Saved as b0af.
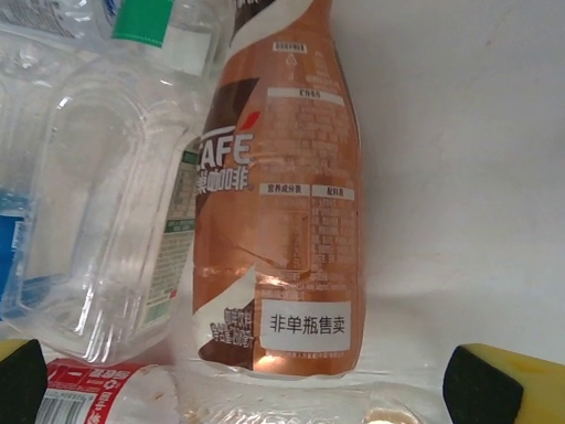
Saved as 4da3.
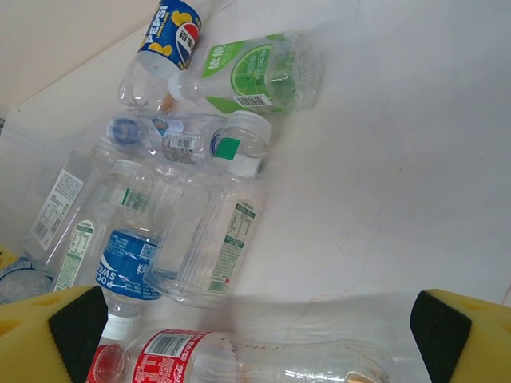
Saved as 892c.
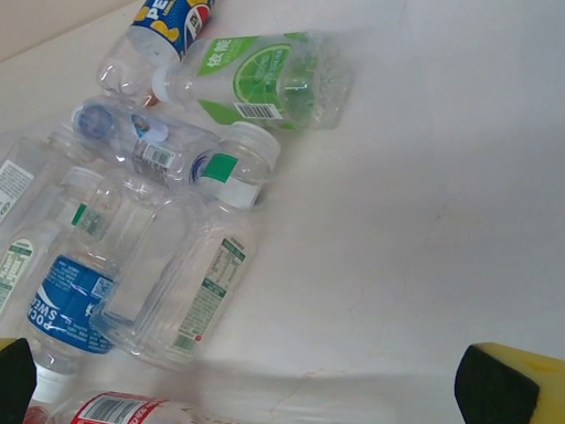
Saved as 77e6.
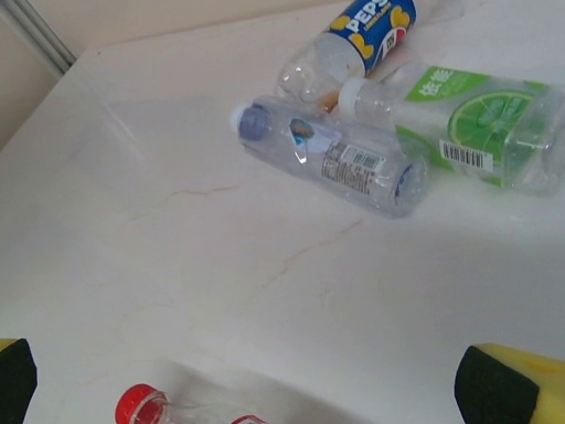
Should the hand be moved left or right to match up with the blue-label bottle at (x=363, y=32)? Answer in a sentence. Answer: Aligning the TCP with the blue-label bottle at (x=363, y=32) requires a shift to the right.
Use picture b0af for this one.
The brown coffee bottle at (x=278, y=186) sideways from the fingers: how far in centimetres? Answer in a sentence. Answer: Taken left-right from the claw, the brown coffee bottle at (x=278, y=186) is located 1cm to the right.
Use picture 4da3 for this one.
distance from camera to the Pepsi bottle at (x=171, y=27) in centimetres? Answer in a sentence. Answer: Relative to the camera, the Pepsi bottle at (x=171, y=27) sits at a depth of 36cm.
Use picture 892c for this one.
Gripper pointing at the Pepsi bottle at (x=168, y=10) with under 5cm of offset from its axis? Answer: no
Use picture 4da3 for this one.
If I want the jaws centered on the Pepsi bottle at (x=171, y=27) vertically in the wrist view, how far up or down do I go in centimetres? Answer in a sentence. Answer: In the end effector frame, the vertical misalignment between the approach axis and the Pepsi bottle at (x=171, y=27) is 8cm up.
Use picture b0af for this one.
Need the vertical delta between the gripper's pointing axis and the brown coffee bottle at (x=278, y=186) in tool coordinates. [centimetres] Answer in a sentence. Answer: Aligning the fingers with the brown coffee bottle at (x=278, y=186), as seen in the wrist camera, takes a vertical move of 2cm up.
